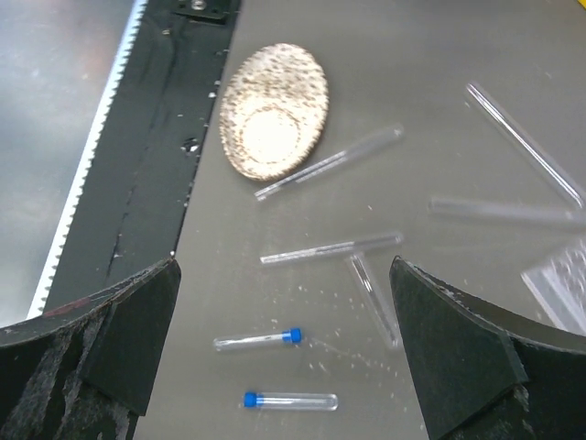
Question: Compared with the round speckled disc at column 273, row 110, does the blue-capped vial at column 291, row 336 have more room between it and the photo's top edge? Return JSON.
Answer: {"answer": "yes"}

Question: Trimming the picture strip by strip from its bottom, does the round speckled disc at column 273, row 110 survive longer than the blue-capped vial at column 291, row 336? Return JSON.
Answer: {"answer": "yes"}

